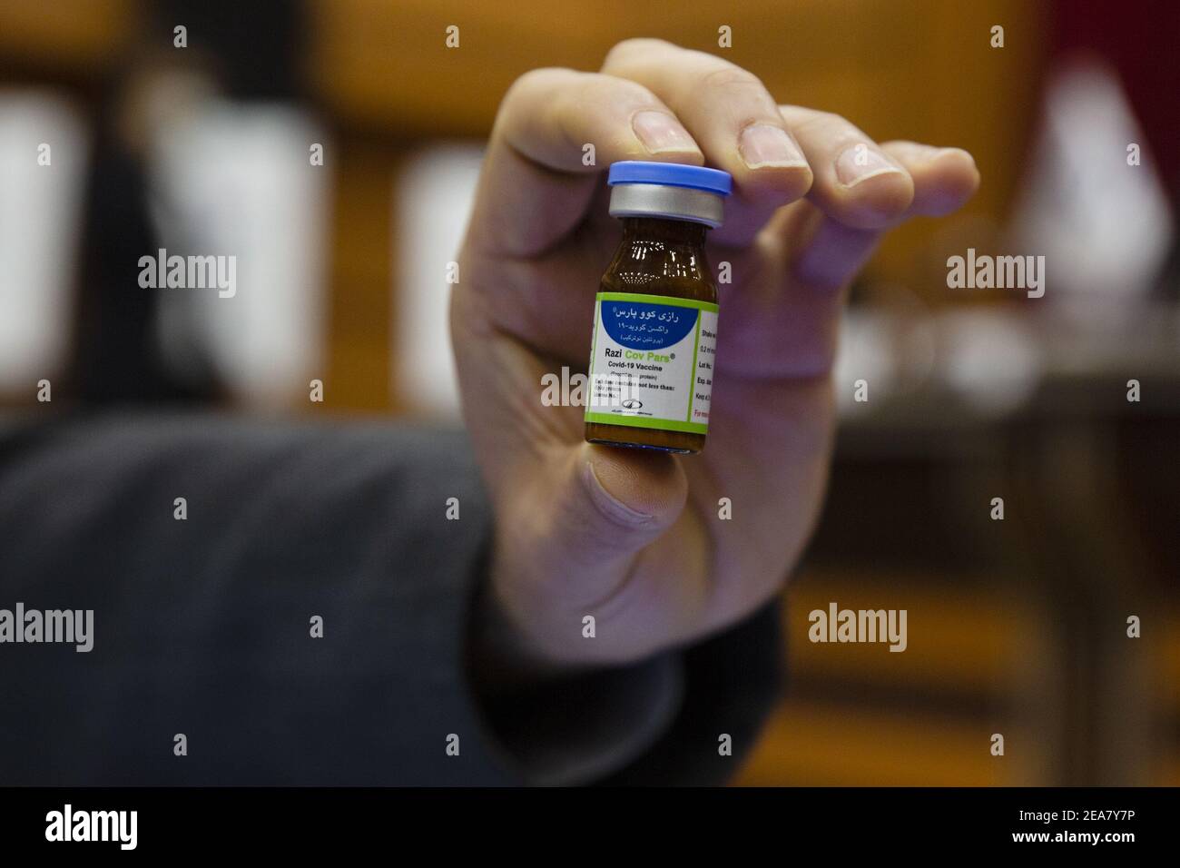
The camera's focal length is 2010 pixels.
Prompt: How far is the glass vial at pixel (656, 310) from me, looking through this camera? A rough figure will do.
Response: 34 cm.

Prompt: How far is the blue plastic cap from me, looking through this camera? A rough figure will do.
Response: 33 cm.

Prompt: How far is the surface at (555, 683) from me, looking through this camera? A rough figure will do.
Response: 43 cm.

